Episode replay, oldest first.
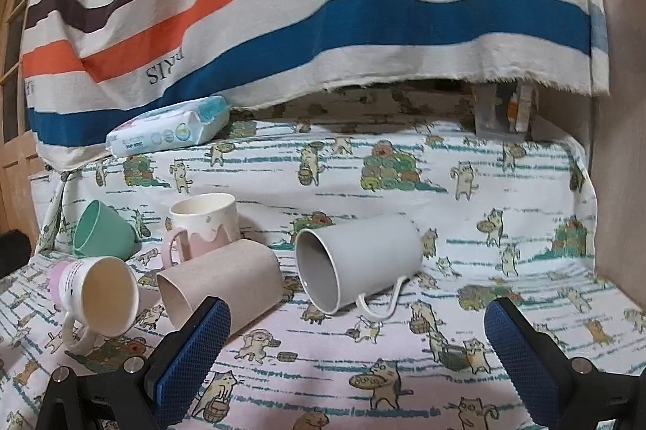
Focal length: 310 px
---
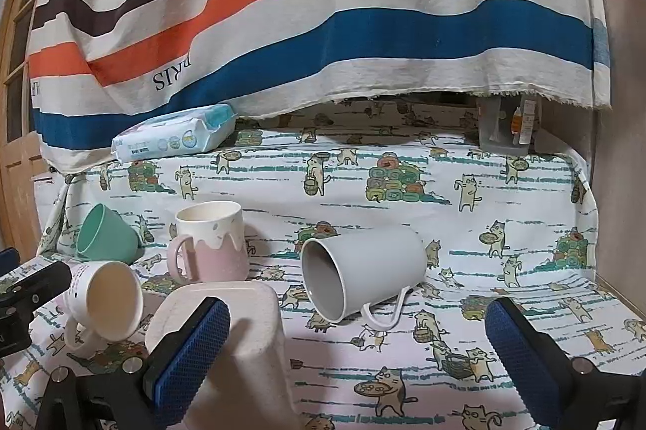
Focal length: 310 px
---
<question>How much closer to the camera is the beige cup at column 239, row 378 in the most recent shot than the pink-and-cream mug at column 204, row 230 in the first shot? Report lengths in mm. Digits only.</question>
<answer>189</answer>
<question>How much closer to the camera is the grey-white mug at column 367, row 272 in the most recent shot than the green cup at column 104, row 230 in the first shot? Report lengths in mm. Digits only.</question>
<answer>80</answer>
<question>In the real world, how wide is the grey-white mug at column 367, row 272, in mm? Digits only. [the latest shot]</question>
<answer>128</answer>
